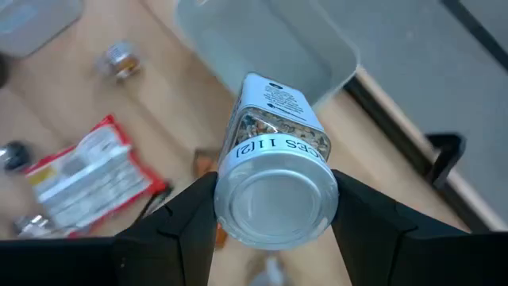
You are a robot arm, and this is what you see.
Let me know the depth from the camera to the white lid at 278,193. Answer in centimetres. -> 9.0 centimetres
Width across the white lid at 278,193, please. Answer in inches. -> 1.7 inches
